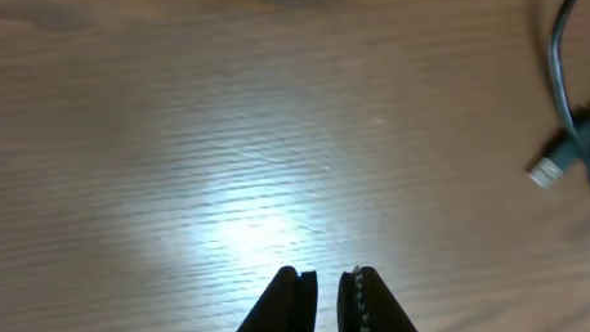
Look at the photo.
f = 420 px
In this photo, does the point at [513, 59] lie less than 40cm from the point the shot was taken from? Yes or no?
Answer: yes
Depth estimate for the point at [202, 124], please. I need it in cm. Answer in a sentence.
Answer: The estimated depth of the point at [202, 124] from the camera is 18cm.
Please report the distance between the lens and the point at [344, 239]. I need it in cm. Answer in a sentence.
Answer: Relative to the camera, the point at [344, 239] sits at a depth of 21cm.
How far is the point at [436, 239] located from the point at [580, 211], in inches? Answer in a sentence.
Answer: The Euclidean distance from the point at [436, 239] to the point at [580, 211] measures 3in.
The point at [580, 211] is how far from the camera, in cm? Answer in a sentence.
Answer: From the lens, the point at [580, 211] is about 22cm away.
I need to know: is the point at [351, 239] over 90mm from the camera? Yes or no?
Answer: yes
